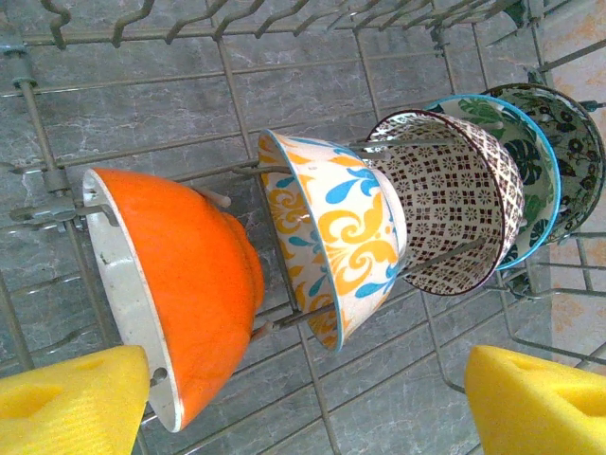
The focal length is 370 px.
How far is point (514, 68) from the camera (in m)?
0.421
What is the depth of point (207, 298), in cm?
13.3
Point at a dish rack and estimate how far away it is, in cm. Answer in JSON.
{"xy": [53, 218], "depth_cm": 18.4}
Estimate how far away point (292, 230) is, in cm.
25.5
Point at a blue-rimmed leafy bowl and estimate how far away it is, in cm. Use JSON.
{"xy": [342, 234], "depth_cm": 15.0}
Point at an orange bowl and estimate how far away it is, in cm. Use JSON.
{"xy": [180, 267], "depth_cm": 12.7}
